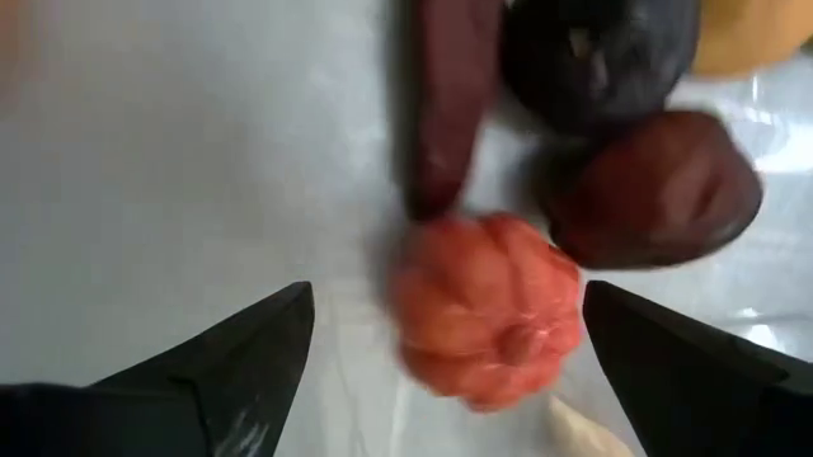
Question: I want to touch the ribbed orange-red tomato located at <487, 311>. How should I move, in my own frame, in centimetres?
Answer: 1.5 centimeters right, then 1.9 centimeters down, then 2.6 centimeters forward

